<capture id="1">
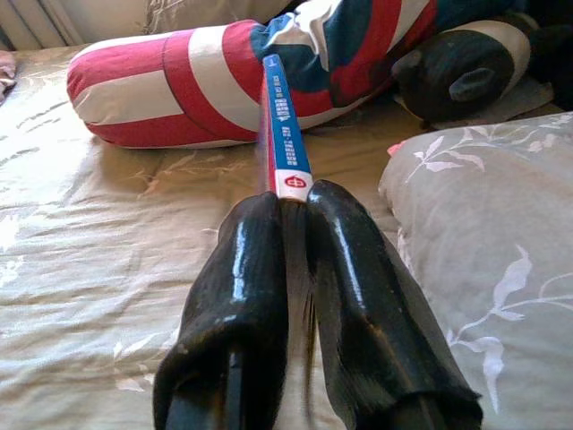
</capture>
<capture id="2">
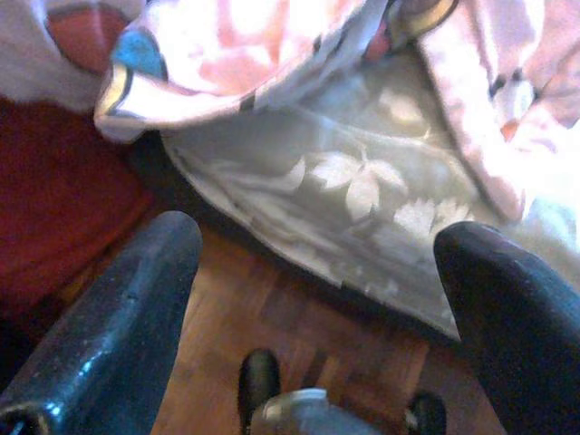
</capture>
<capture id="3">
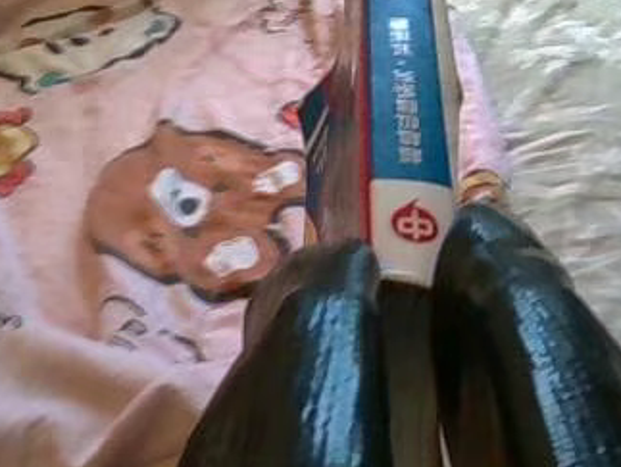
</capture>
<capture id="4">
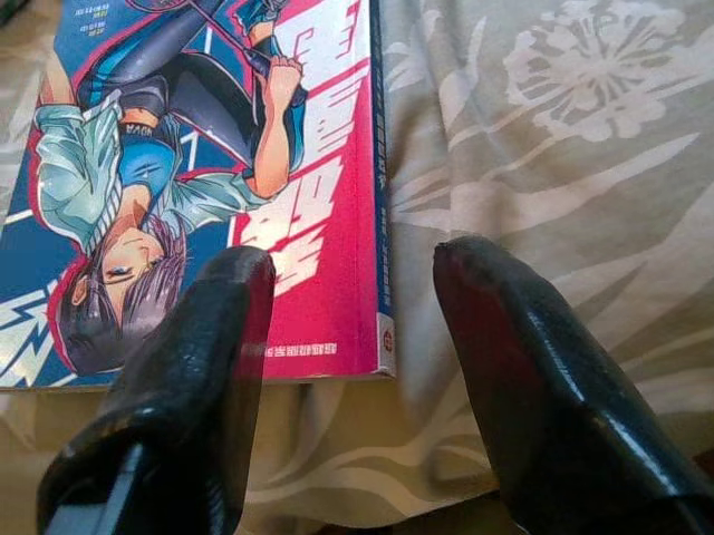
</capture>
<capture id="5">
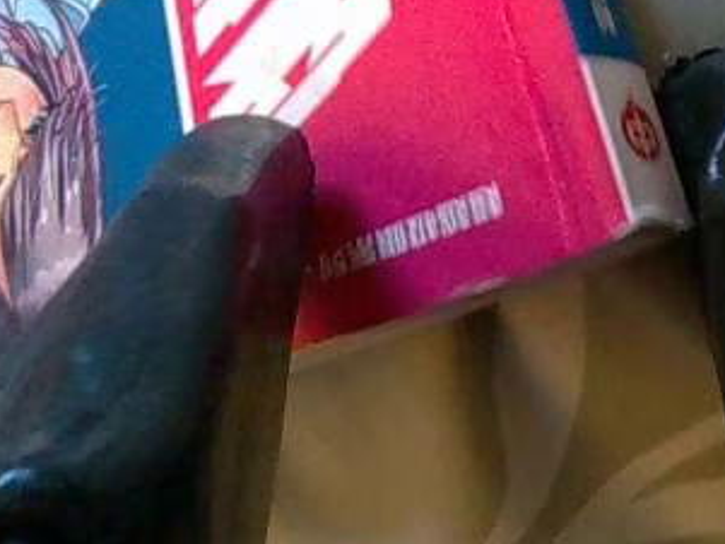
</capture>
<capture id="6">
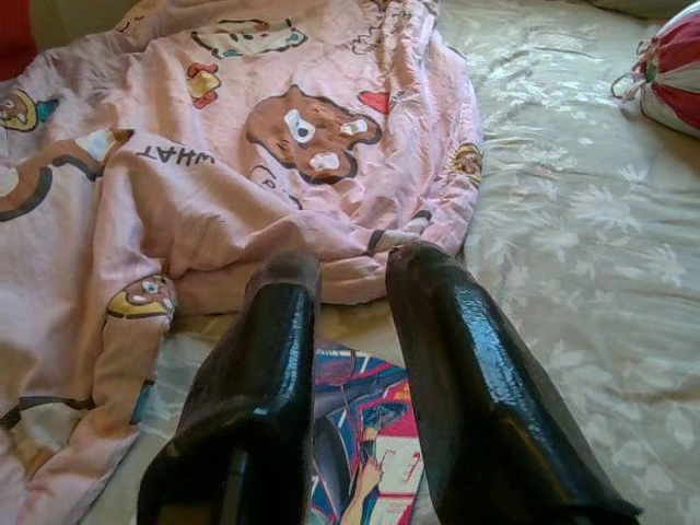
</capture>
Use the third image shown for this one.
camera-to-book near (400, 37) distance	12.7 cm
